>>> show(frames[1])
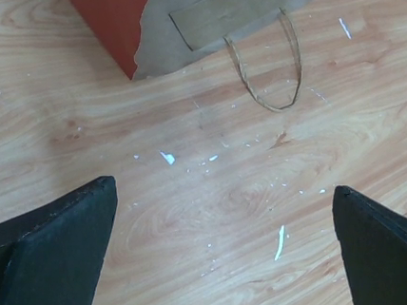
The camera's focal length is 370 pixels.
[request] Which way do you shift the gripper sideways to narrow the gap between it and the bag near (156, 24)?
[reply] left
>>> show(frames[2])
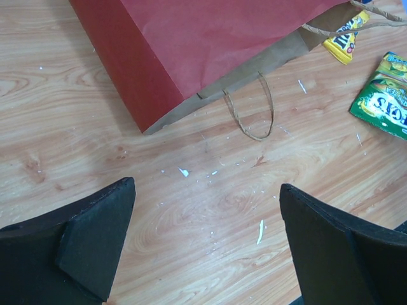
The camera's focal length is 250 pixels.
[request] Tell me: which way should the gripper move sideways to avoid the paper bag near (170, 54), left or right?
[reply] right
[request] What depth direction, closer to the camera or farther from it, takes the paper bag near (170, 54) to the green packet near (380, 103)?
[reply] farther
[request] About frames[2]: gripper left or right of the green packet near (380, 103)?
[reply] left
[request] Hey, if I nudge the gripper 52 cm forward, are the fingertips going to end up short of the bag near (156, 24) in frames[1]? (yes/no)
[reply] no
